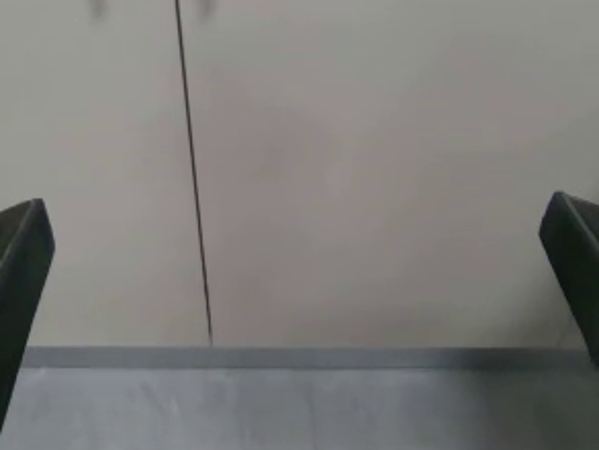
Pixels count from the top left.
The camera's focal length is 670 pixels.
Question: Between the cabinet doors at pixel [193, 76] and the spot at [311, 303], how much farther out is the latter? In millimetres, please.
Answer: roughly 190 mm

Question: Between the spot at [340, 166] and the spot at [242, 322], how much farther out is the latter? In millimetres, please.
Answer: roughly 134 mm

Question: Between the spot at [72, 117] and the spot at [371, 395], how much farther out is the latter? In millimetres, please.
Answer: roughly 288 mm

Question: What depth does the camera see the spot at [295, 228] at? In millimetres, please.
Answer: roughly 639 mm

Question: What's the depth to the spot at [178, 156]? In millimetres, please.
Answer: roughly 575 mm

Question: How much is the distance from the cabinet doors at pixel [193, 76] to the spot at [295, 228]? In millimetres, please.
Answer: roughly 184 mm

